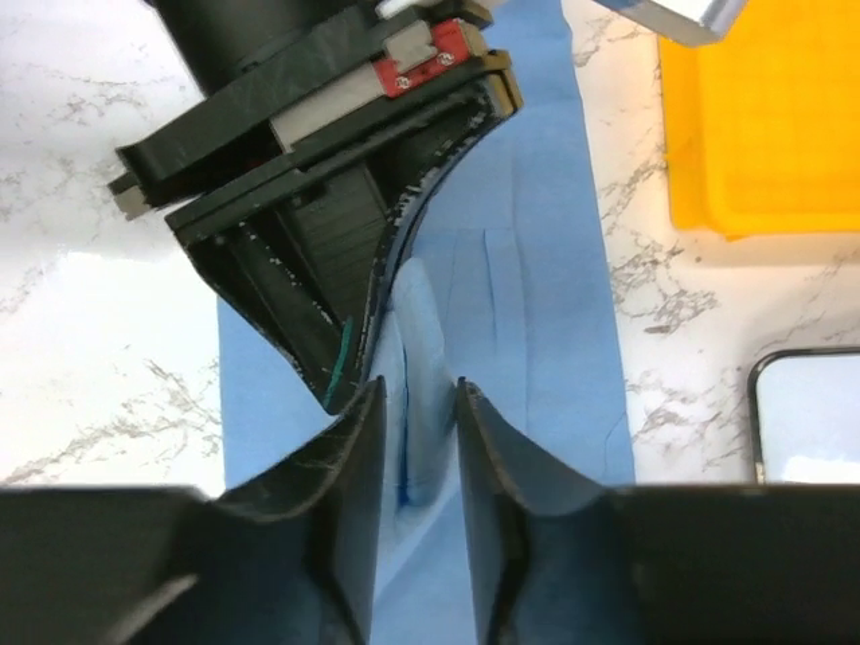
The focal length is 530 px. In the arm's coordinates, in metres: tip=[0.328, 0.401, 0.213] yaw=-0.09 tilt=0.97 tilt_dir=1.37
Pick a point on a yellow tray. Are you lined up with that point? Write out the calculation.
Yellow tray: at (759, 104)
Spot straight below the gripper: (411, 394)
Gap right in the picture ~ 0.285 m
Gap up in the picture ~ 0.205 m
Picture right, in the arm's axes = (cos(yaw), sin(yaw)) = (cos(-0.09), sin(-0.09)) = (0.996, -0.090)
Picture up, in the arm's axes = (-sin(yaw), cos(yaw)) = (0.090, 0.996)
Move = gap right * picture right + gap up * picture up = 0.285 * (0.996, -0.090) + 0.205 * (0.090, 0.996) = (0.302, 0.179) m
Target = tip + move = (0.328, 0.401) + (0.302, 0.179) = (0.630, 0.580) m
Distance to move = sqrt(0.302**2 + 0.179**2) = 0.351 m
Lined up (within 0.02 m)? 0.351 >= 0.02, so no
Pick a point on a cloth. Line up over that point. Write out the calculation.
Cloth: at (503, 301)
Spot straight below the gripper: (411, 394)
Gap right in the picture ~ 0.083 m
Gap up in the picture ~ 0.054 m
Picture right, in the arm's axes = (cos(yaw), sin(yaw)) = (cos(-0.09), sin(-0.09)) = (0.996, -0.090)
Picture up, in the arm's axes = (-sin(yaw), cos(yaw)) = (0.090, 0.996)
Move = gap right * picture right + gap up * picture up = 0.083 * (0.996, -0.090) + 0.054 * (0.090, 0.996) = (0.088, 0.046) m
Target = tip + move = (0.328, 0.401) + (0.088, 0.046) = (0.416, 0.447) m
Distance to move = sqrt(0.088**2 + 0.046**2) = 0.099 m
Lined up to begin with (within 0.02 m)? 0.099 >= 0.02, so no
